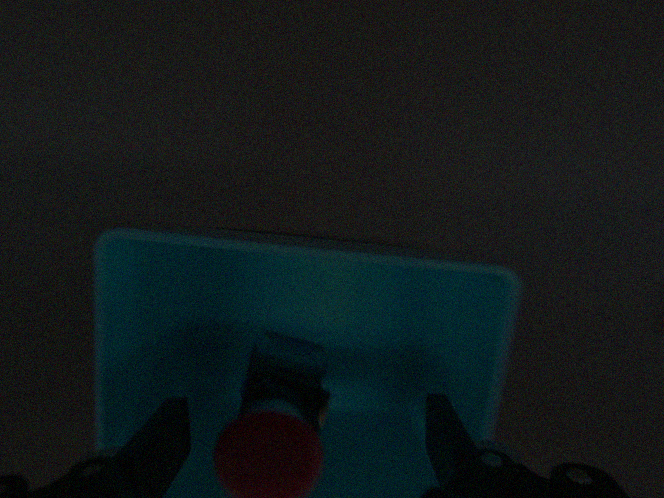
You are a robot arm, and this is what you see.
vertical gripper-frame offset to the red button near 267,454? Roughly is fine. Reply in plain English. Roughly 5 mm down.
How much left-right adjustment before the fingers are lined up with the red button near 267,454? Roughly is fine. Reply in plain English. For the red button near 267,454: 13 mm left.
